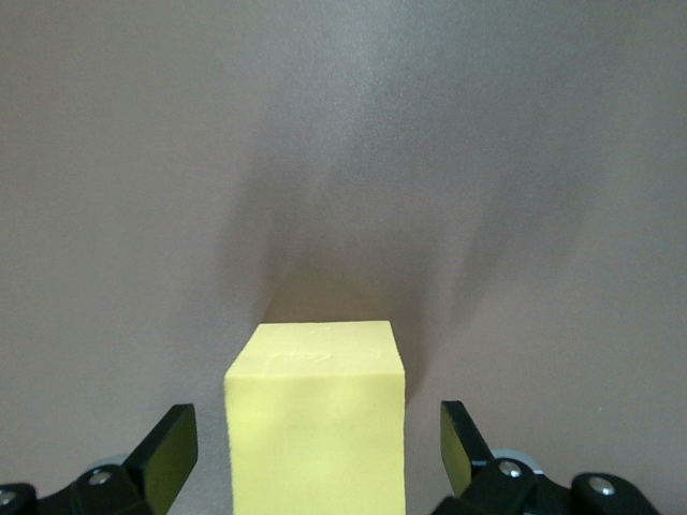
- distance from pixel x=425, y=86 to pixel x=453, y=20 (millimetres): 29
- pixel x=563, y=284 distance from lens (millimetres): 194
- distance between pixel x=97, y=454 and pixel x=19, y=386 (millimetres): 50
